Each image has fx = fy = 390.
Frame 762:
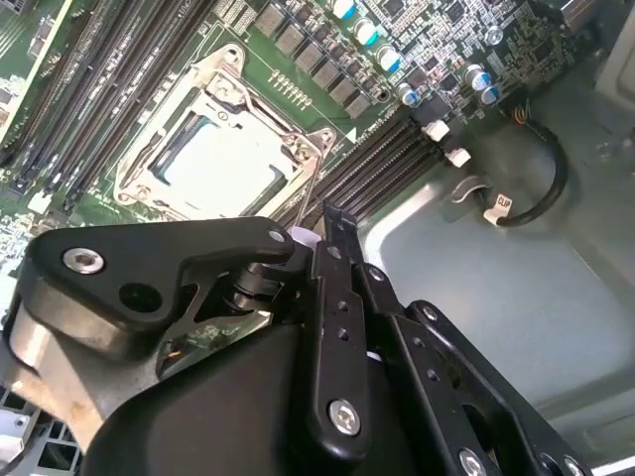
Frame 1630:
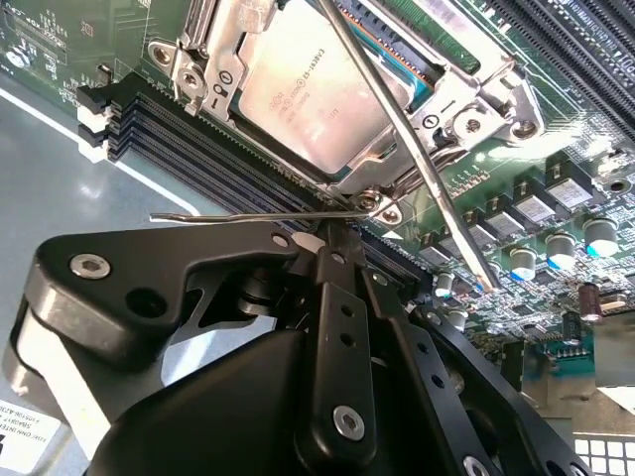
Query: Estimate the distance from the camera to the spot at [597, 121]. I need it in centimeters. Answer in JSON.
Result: {"estimate_cm": 9.4}
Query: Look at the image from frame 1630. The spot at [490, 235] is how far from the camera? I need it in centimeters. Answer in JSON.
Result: {"estimate_cm": 13.0}
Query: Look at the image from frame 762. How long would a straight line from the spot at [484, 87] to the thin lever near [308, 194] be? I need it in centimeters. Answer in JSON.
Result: {"estimate_cm": 9.8}
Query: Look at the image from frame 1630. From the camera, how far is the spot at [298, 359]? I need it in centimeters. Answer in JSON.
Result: {"estimate_cm": 8.0}
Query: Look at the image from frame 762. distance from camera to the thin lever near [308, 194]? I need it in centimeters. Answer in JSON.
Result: {"estimate_cm": 21.0}
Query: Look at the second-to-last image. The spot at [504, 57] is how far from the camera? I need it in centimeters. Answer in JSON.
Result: {"estimate_cm": 17.5}
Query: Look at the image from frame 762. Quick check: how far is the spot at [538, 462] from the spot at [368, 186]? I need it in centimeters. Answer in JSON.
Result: {"estimate_cm": 15.6}
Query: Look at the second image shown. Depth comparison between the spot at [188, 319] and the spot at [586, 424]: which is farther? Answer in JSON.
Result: {"estimate": "spot at [586, 424]"}
